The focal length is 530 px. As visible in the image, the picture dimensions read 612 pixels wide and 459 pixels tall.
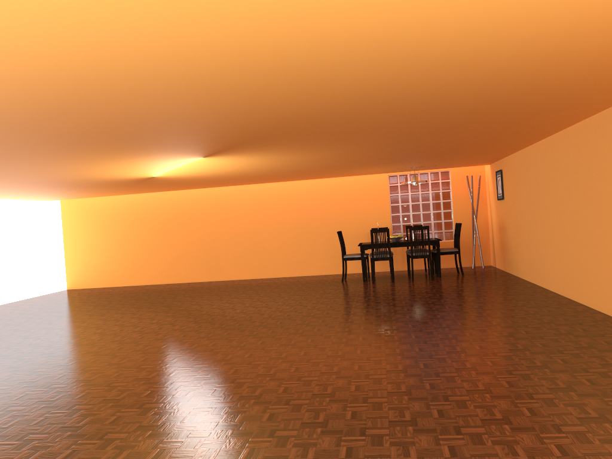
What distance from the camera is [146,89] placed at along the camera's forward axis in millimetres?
2735

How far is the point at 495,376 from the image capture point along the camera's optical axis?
308cm

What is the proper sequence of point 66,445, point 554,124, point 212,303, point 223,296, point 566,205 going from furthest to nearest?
point 223,296 > point 212,303 > point 566,205 > point 554,124 > point 66,445

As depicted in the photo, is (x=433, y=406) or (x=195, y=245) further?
(x=195, y=245)

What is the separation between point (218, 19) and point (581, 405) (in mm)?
2374

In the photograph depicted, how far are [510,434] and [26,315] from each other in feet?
21.7

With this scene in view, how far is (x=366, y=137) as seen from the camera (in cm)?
486

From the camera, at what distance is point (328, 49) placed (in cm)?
231

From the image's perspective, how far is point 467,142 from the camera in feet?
18.8

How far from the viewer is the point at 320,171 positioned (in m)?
7.81

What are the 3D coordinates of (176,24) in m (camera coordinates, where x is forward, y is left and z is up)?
(1.91, 0.47, 0.74)

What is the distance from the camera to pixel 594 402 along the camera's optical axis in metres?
2.57

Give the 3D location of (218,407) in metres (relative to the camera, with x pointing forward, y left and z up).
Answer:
(2.88, 0.48, -0.97)

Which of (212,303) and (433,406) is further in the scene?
(212,303)

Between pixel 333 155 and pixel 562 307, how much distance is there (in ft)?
9.32

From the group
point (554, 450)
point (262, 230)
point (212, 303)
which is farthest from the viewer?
point (262, 230)

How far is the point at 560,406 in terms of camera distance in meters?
2.55

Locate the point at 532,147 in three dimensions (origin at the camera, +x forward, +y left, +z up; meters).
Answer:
(6.36, -2.72, 0.99)

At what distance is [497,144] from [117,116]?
4442 millimetres

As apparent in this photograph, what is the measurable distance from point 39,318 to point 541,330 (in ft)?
19.0

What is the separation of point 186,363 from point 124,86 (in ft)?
6.90

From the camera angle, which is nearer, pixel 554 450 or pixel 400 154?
pixel 554 450

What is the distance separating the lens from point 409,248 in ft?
30.9
